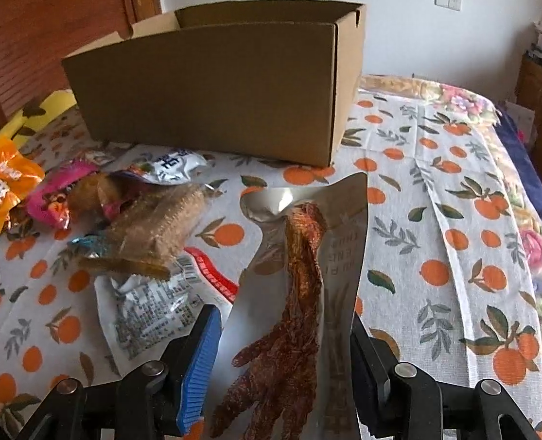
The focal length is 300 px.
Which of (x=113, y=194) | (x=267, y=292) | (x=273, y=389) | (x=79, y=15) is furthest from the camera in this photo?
(x=79, y=15)

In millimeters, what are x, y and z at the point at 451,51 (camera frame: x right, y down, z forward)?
(1148, -1108, 1439)

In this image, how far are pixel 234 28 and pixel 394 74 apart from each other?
194.9 centimetres

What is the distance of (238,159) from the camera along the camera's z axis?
0.267m

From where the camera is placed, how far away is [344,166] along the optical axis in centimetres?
25.0

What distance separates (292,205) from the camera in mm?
144

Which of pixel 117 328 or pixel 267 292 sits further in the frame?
pixel 117 328

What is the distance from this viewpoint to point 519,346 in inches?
4.88

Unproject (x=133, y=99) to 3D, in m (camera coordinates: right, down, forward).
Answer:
(-0.136, -0.121, 0.258)

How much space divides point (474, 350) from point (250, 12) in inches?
18.39

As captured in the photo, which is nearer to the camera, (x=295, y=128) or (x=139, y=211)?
(x=139, y=211)

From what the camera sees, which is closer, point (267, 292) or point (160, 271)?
point (267, 292)

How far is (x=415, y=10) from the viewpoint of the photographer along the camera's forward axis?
4.421 feet

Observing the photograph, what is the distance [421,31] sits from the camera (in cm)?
143.5

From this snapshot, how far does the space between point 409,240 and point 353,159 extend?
98mm

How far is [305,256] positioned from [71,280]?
0.579 ft

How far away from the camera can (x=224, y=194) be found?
0.234 meters

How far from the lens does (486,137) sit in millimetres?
770

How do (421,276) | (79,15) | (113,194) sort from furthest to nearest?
(79,15)
(113,194)
(421,276)

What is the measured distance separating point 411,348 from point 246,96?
0.684 feet

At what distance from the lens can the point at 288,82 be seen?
0.199 m

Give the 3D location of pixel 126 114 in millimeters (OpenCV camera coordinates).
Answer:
(-153, -113, 276)

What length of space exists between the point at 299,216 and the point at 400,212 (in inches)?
4.37
